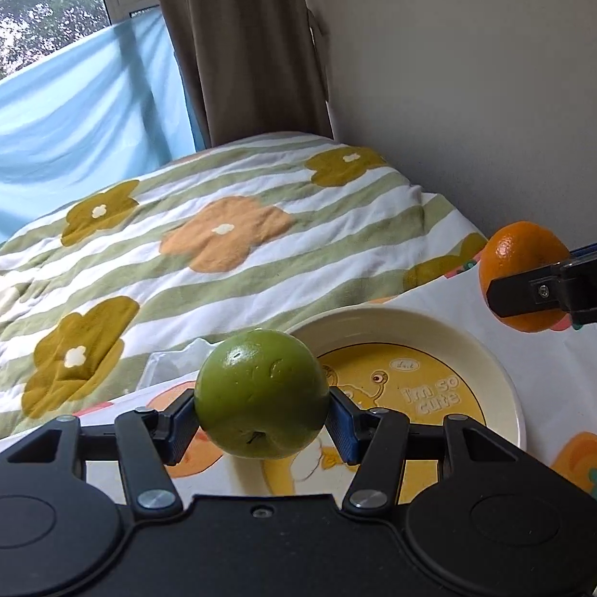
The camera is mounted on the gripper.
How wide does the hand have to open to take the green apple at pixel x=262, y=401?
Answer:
Approximately 1.9 inches.
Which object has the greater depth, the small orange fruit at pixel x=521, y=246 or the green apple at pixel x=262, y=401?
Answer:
The small orange fruit is the farther one.
